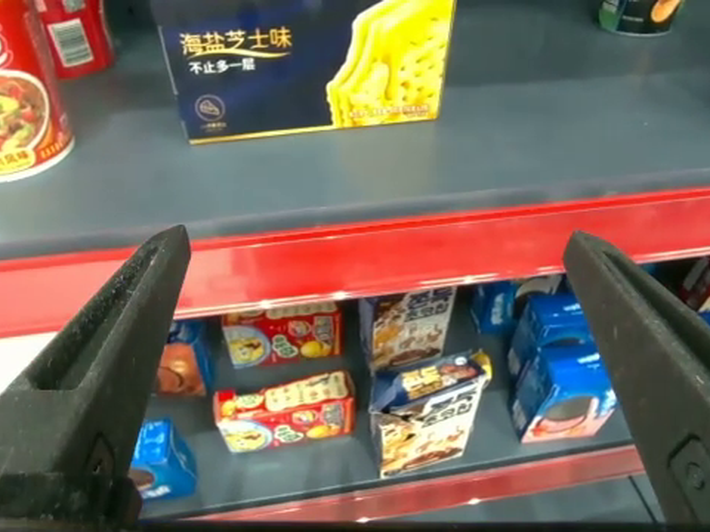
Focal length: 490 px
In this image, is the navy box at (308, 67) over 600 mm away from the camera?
nope
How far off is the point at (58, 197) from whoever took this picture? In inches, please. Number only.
10
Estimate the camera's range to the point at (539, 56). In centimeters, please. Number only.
36
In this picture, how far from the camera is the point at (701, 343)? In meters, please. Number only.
0.09
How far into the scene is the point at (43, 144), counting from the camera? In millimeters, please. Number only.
257
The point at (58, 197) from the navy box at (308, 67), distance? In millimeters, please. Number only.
149
